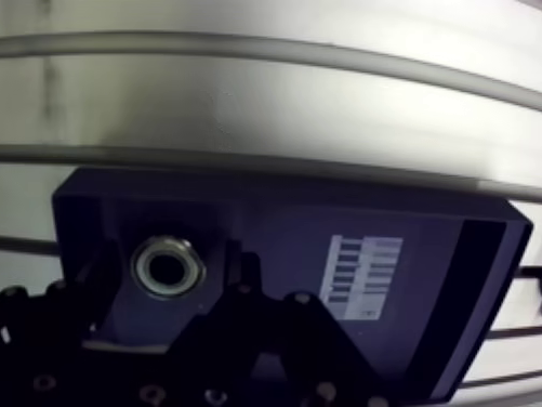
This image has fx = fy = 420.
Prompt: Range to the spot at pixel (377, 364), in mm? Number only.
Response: 227

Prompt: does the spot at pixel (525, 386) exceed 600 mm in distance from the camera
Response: No.

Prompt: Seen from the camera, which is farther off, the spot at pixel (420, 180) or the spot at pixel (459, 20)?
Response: spot at pixel (420, 180)

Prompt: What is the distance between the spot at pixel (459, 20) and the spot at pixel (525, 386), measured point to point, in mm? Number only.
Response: 290

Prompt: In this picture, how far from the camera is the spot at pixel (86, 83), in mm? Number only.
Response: 156

